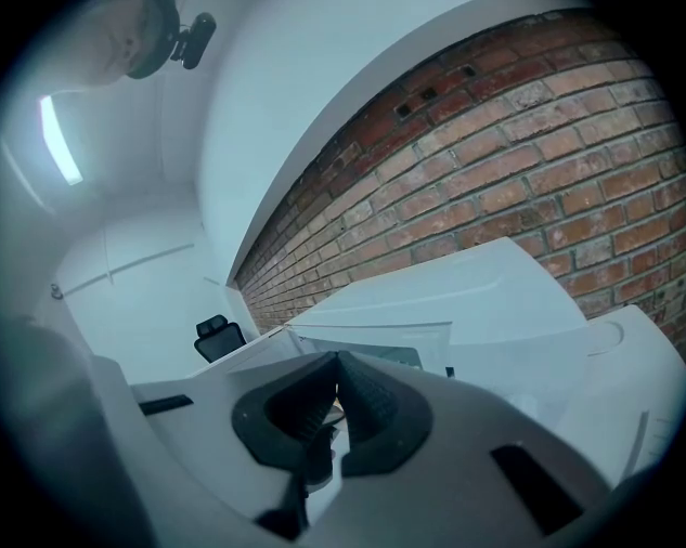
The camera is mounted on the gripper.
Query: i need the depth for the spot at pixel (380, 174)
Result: 39.8 centimeters
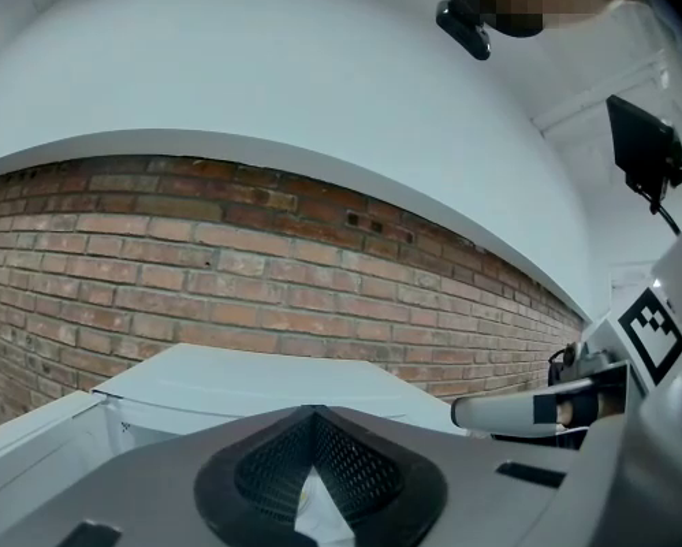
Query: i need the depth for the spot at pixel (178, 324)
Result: 36.5 centimeters
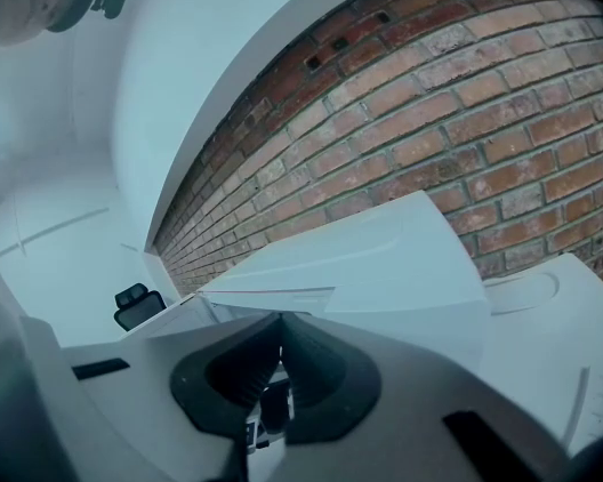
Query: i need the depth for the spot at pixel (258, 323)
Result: 9.1 centimeters
